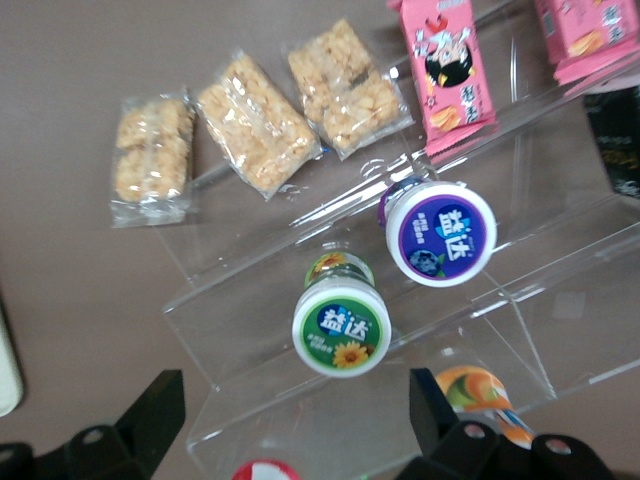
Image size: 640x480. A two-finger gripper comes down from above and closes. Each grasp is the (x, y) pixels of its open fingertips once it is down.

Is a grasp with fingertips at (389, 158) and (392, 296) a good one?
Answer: No

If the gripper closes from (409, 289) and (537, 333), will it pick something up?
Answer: No

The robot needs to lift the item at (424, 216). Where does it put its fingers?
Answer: [[387, 275], [474, 174]]

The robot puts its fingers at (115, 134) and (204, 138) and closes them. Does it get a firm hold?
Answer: Yes

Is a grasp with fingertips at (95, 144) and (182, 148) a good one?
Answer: No

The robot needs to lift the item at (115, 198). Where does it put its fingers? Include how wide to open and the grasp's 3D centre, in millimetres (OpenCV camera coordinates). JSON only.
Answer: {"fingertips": [[110, 167], [202, 161]], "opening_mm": 86, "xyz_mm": [-152, -69, 346]}

